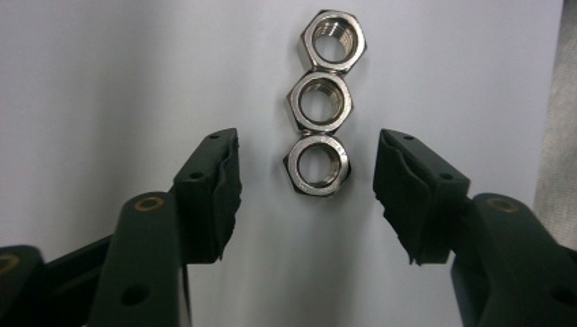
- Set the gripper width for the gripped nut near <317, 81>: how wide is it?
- 2.2cm
